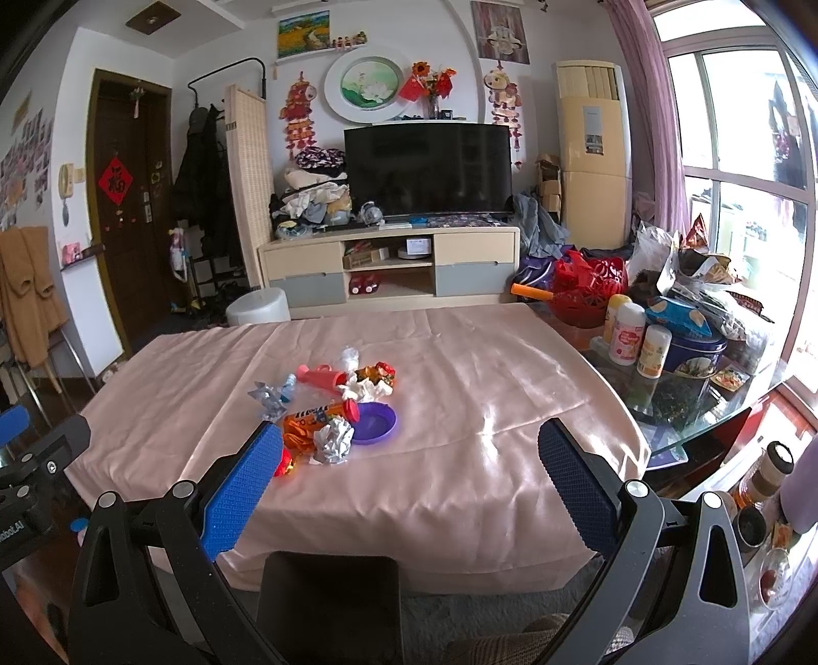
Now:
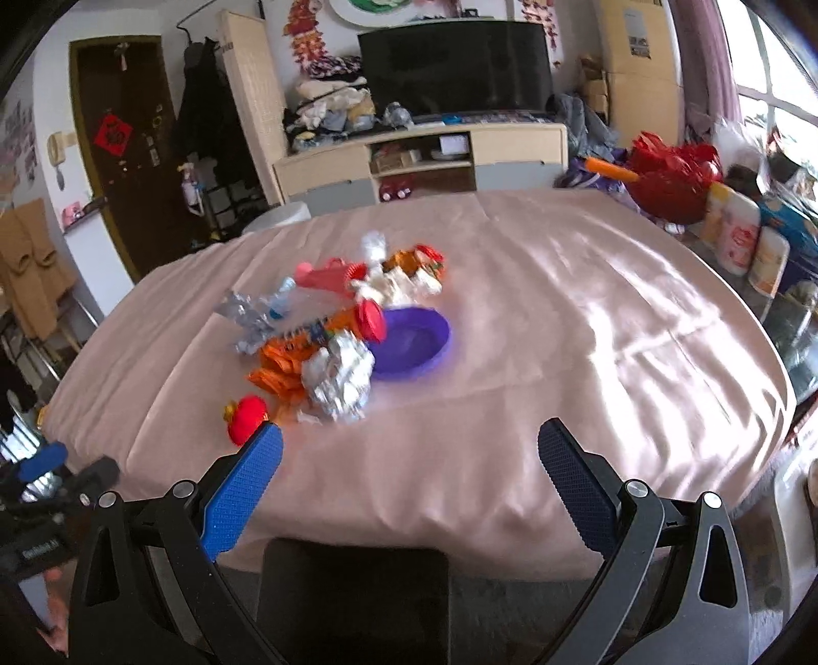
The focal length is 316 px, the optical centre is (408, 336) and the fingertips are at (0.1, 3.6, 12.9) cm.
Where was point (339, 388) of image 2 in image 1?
[337, 444]
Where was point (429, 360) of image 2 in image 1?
[383, 434]
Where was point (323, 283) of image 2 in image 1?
[316, 381]
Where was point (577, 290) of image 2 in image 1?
[481, 392]
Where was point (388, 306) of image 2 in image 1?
[360, 401]
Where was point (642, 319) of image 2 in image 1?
[522, 409]
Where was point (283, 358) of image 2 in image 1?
[300, 428]
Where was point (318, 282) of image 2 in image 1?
[312, 380]
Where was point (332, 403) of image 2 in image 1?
[333, 452]
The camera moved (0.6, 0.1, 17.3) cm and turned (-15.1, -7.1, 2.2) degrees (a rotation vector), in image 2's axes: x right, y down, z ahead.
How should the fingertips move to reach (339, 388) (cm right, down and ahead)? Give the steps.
Same point in image 1: (337, 444)
Lens distortion: too large to triangulate
Estimated depth ≈ 16.9 cm
Right of the camera ≈ -3.8 cm
Down from the camera ≈ 2.9 cm
Offset = (right, down, depth) - fingertips = (-3.8, 2.9, 16.9) - (0.1, 3.6, 12.9) = (-3.9, -0.7, 4.0) cm
Between the fingers? no
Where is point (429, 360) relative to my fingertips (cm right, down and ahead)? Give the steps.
Same point in image 1: (383, 434)
Lens distortion: too large to triangulate
Estimated depth ≈ 21.3 cm
Right of the camera = (x - centre x) × depth / focal length = (429 - 408) × 21.3 / 316 = 1.4 cm
Down from the camera = (y - centre y) × depth / focal length = (360 - 336) × 21.3 / 316 = 1.6 cm
Offset = (right, down, depth) - fingertips = (1.4, 1.6, 21.3) - (0.1, 3.6, 12.9) = (1.3, -2.0, 8.4) cm
Between the fingers? no
